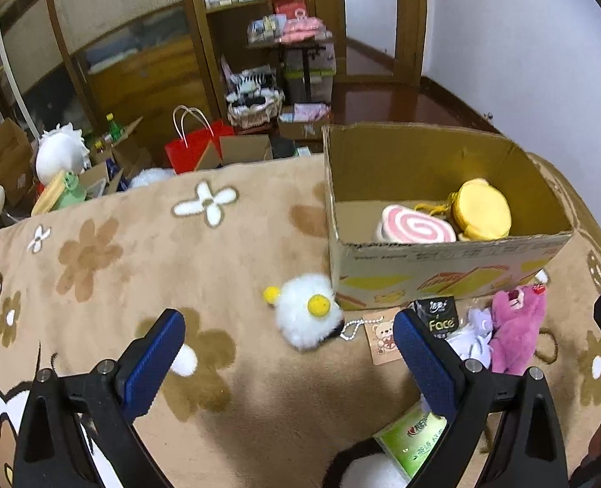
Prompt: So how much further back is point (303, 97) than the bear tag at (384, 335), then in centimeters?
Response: 98.1

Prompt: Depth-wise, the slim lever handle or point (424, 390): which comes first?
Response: Not in frame

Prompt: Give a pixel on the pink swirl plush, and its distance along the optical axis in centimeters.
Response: (415, 227), 21.6 cm

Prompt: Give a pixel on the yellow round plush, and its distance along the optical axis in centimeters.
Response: (483, 210), 23.5 cm

